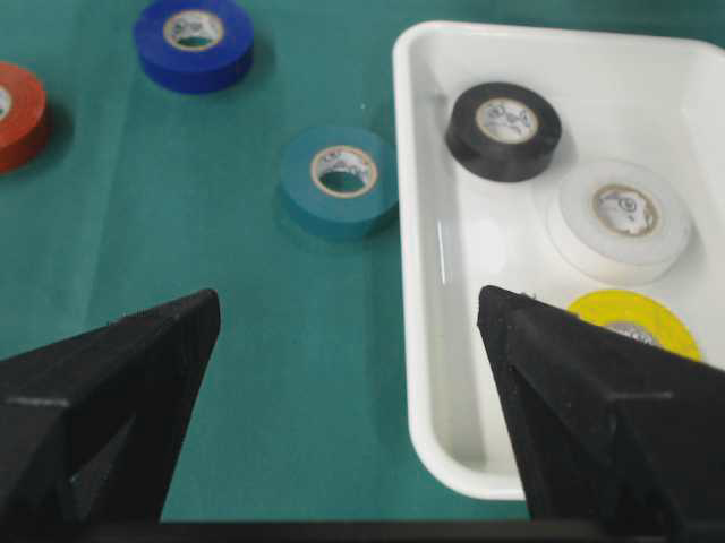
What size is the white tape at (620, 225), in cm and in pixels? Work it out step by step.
Physical size ≈ 7.2 cm
Edges: (558, 192), (681, 254)
Apparent size = √((681 - 558)² + (254 - 192)²) = 138 px
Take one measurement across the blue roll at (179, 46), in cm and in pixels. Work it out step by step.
Physical size ≈ 6.7 cm
Edges: (137, 46), (252, 46)
Apparent size = 252 - 137 = 115 px
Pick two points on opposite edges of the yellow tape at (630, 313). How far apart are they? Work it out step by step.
Physical size ≈ 5.6 cm
Edges: (581, 296), (690, 335)
Apparent size = √((690 - 581)² + (335 - 296)²) = 116 px
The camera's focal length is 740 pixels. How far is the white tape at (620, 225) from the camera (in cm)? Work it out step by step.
Distance = focal length × physical size / apparent size = 740 × 7.2 / 138 = 38.6 cm
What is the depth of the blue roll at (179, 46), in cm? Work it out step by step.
Distance = focal length × physical size / apparent size = 740 × 6.7 / 115 = 43.1 cm
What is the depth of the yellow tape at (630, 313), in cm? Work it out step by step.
Distance = focal length × physical size / apparent size = 740 × 5.6 / 116 = 35.7 cm
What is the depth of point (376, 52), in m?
0.482
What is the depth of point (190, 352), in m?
0.137
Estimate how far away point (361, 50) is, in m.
0.482
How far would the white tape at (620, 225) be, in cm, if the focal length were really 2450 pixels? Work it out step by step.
Distance = focal length × physical size / apparent size = 2450 × 7.2 / 138 = 127.8 cm
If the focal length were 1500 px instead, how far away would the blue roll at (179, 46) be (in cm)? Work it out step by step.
Distance = focal length × physical size / apparent size = 1500 × 6.7 / 115 = 87.4 cm
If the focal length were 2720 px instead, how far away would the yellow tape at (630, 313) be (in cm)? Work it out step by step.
Distance = focal length × physical size / apparent size = 2720 × 5.6 / 116 = 131.3 cm
